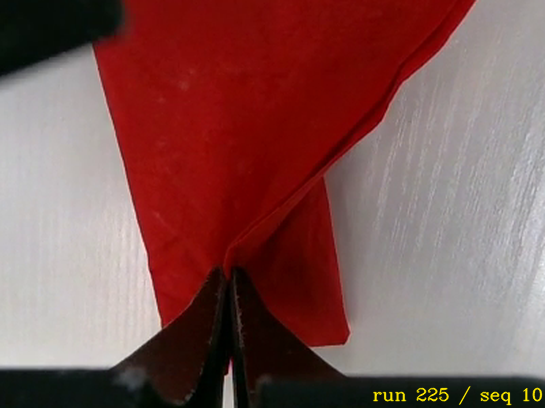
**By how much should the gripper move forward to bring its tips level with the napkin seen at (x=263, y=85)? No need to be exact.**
Roughly 4 cm

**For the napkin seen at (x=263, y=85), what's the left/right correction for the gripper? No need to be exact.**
1 cm right

